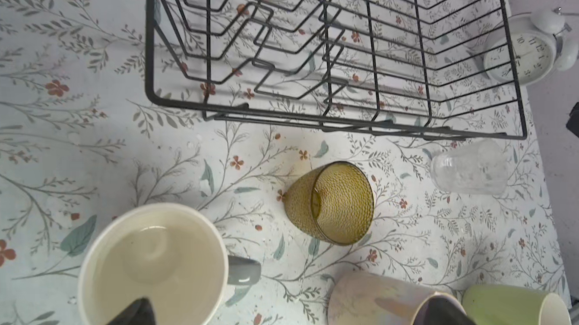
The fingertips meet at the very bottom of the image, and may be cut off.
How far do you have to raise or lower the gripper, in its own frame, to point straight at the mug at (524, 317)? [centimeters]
Move the gripper 24.9 cm down.
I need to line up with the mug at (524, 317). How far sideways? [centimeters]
Approximately 28.2 cm to the right.
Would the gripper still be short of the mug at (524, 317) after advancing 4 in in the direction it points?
Yes.
